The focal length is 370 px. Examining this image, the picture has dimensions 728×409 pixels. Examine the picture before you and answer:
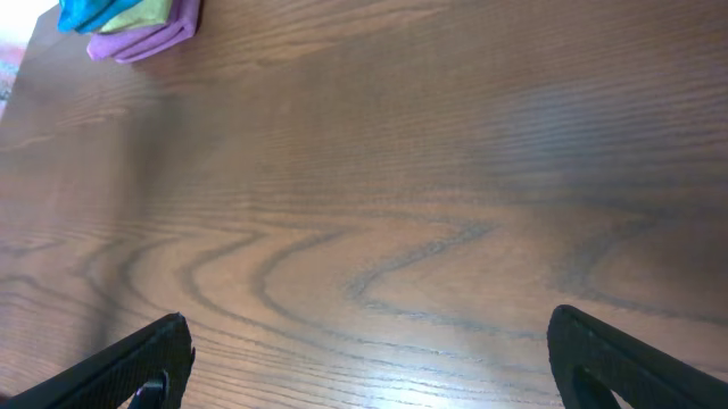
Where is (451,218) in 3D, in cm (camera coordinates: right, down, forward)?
(6.0, 1.1, 24.6)

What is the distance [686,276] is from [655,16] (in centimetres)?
15.2

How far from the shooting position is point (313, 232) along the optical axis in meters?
0.298

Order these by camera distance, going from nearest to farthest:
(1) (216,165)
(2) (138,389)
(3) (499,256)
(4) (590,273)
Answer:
(2) (138,389), (4) (590,273), (3) (499,256), (1) (216,165)

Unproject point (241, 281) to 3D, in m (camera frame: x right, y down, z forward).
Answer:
(-0.104, 0.069, 0.323)

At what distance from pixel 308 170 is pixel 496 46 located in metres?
0.174

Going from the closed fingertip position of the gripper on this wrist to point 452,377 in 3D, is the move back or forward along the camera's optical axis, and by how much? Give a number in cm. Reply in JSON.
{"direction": "forward", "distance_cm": 12.6}

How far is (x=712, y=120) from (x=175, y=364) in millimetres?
264

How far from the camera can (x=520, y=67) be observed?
25.0cm

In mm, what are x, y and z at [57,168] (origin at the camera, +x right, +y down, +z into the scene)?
(-477, -54, 575)

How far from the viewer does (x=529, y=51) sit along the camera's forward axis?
0.818 ft

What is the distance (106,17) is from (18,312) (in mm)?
421

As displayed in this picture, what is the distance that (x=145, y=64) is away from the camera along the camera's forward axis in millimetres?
520

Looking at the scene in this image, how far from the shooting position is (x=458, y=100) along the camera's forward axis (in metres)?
0.266

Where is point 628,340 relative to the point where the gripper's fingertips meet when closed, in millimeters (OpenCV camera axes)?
(52, -8, -23)

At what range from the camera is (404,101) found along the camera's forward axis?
0.288 metres

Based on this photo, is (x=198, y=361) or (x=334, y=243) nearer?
(x=334, y=243)

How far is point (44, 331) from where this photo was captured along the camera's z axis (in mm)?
465

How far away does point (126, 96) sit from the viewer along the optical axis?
522 mm

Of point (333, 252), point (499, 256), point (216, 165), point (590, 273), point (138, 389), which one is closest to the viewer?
point (138, 389)

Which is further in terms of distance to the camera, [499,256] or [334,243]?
[334,243]

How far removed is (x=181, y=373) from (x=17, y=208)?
29.03 inches

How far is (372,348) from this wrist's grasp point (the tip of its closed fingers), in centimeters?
16.8

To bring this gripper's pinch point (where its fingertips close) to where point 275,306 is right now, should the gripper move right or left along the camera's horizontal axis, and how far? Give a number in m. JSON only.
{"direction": "left", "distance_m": 0.068}

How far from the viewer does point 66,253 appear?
1.607 feet

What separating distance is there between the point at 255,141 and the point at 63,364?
0.354 metres

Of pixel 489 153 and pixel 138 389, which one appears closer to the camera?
pixel 138 389
